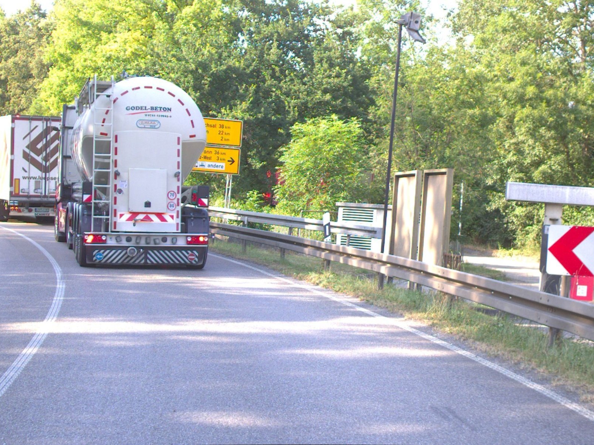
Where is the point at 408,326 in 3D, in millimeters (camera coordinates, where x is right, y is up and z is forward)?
(1331, -1232, 15126)

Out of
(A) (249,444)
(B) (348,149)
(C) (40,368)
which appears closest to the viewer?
(A) (249,444)

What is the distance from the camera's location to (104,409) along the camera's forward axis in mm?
8892

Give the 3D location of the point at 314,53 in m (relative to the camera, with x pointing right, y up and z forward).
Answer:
(0.79, 7.54, 57.13)

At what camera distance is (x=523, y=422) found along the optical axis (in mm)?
8763

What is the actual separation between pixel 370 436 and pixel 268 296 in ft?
35.4

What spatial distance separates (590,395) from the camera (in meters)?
9.75

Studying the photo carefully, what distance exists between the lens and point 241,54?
5679cm

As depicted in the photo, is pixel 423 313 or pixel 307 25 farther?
pixel 307 25

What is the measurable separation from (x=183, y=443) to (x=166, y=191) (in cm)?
1689

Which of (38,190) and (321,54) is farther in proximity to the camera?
(321,54)

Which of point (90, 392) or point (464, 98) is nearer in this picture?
point (90, 392)

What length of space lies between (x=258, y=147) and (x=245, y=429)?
4807 cm

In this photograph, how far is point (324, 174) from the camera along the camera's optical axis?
1779 inches

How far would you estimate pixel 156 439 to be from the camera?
25.8 ft

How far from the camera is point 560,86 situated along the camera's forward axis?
47.0 m

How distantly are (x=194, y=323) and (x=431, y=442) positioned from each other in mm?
7017

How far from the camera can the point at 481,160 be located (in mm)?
37521

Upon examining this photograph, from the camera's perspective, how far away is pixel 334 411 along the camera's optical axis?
29.5ft

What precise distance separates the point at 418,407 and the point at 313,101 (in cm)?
4553

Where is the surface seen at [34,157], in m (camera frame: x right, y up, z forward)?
(-9.53, 2.33, 46.10)

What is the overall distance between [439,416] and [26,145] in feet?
126

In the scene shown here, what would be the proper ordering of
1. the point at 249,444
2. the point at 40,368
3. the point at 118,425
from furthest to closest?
the point at 40,368 > the point at 118,425 > the point at 249,444
